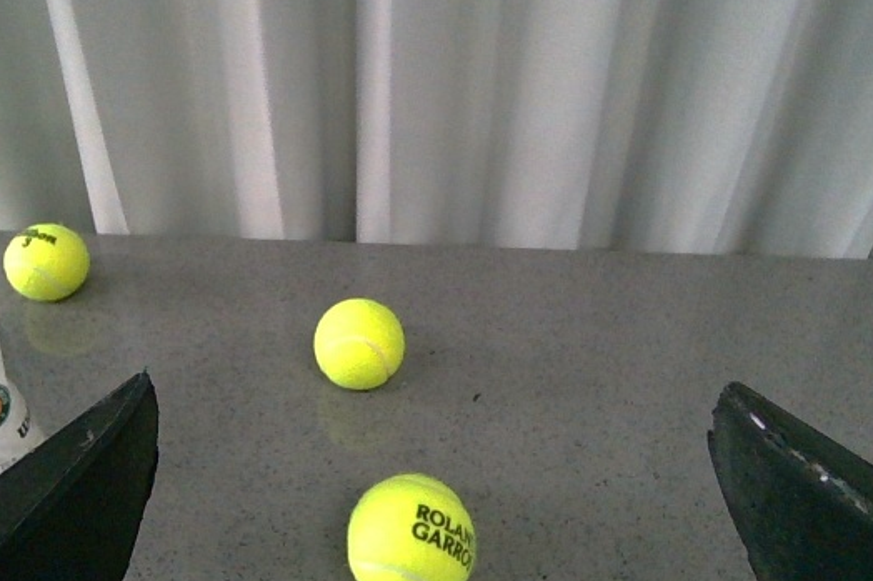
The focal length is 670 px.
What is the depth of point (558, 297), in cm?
62.8
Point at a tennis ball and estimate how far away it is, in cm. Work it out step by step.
Position in the image: (410, 538)
Opposite edges: (349, 543), (475, 543)
Size in pixels = 475 - 349 = 126 px
True size: about 6.6 cm
Depth = focal length * true size / size in pixels = 670 * 6.6 / 126 = 35.1 cm
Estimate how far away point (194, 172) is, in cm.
70.8
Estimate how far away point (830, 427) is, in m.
0.481
